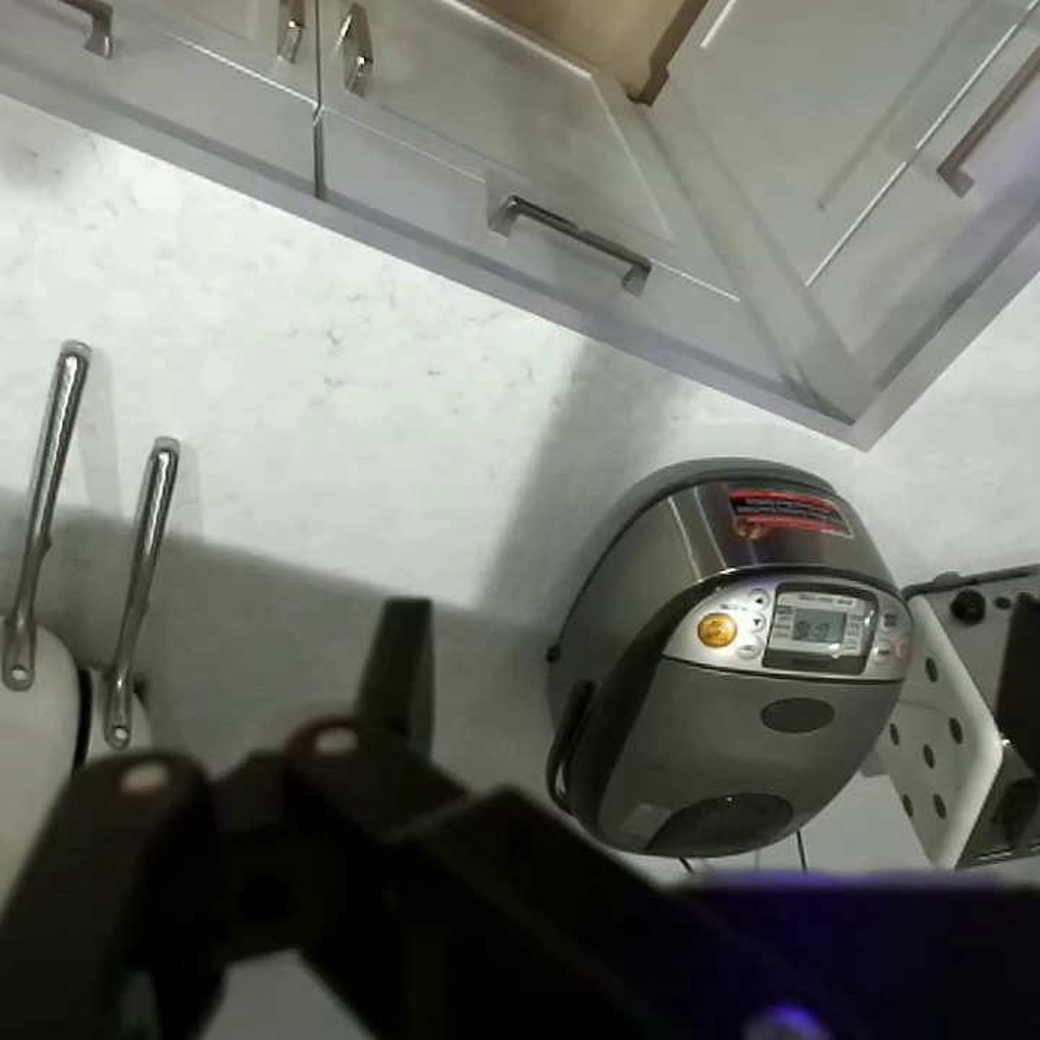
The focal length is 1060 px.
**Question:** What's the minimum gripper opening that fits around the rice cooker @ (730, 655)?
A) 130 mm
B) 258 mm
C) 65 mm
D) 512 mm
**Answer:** B

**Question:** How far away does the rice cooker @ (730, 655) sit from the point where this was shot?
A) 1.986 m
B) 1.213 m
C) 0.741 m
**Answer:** C

